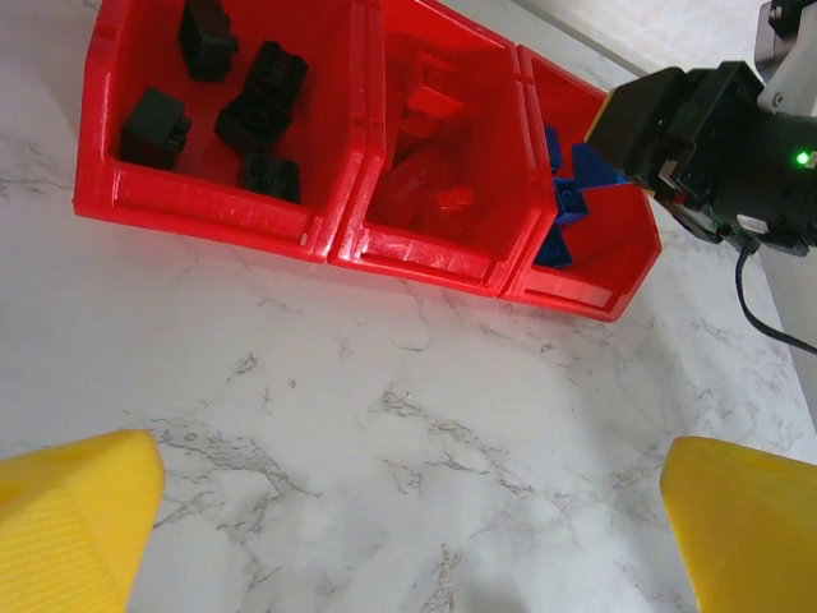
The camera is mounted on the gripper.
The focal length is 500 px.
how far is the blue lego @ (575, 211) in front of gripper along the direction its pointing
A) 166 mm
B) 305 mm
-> B
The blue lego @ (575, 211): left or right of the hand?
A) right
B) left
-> A
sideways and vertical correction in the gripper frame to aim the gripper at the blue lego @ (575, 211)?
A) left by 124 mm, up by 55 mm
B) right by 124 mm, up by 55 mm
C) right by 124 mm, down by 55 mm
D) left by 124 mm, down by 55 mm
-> C
